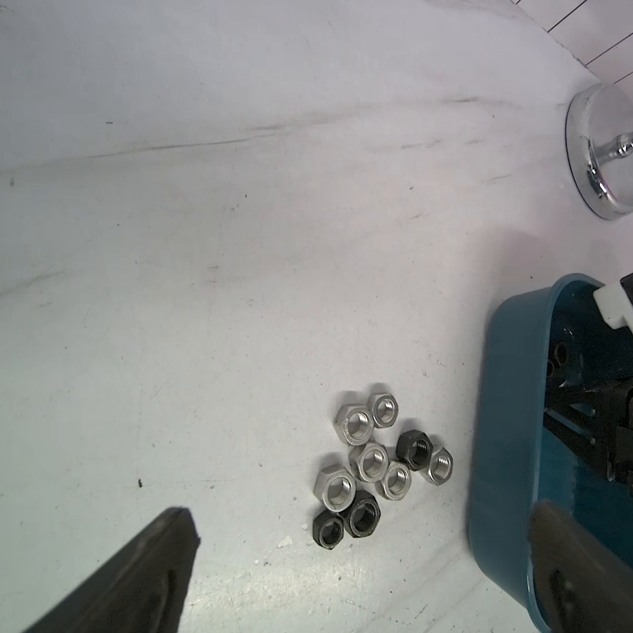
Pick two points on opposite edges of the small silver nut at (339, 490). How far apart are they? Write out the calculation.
Physical size ≈ 2.8 cm
Edge pixels: (321, 470), (350, 503)
Size in pixels = √((350 − 321)² + (503 − 470)²) = 44 px
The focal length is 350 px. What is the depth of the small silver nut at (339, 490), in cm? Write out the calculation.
Distance from the camera = focal length × physical size ÷ size in pixels = 350 × 2.8 ÷ 44 = 22.3 cm
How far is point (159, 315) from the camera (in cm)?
19.1
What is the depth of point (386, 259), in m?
0.267
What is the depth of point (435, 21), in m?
0.308
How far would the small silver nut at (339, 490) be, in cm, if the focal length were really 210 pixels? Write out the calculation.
Distance from the camera = focal length × physical size ÷ size in pixels = 210 × 2.8 ÷ 44 = 13.4 cm
